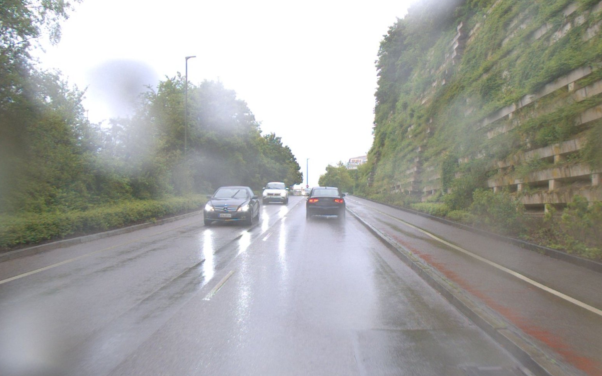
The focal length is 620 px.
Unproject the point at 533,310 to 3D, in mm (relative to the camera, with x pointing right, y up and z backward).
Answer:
(2597, -1299, -6861)

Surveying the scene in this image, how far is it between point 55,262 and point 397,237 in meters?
8.38

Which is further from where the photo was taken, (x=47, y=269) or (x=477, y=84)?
(x=477, y=84)

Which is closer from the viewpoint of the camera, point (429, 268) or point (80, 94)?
point (429, 268)

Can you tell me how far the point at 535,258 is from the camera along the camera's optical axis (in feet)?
37.5

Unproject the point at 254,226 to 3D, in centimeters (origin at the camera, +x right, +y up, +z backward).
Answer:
(-167, -129, -2240)

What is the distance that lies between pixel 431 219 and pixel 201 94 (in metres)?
24.6

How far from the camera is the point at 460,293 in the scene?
26.4 ft

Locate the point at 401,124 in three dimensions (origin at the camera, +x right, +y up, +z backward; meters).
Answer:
(8.23, 4.98, -50.62)

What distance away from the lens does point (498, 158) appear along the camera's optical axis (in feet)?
66.4

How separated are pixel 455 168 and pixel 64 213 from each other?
16554 mm

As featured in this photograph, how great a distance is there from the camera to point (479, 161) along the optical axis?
21.6 meters

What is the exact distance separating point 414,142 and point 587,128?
2887cm

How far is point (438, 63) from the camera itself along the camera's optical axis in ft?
143

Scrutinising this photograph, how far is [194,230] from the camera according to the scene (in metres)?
20.0

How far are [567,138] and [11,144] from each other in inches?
530

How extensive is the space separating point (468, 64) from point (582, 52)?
19140 mm

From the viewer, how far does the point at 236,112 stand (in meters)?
43.4

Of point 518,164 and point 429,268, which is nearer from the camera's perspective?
point 429,268

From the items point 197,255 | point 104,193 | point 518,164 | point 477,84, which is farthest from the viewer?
point 477,84

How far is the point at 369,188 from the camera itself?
6034cm

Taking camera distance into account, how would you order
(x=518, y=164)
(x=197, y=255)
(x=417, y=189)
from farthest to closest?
1. (x=417, y=189)
2. (x=518, y=164)
3. (x=197, y=255)

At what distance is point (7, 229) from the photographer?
1261 centimetres
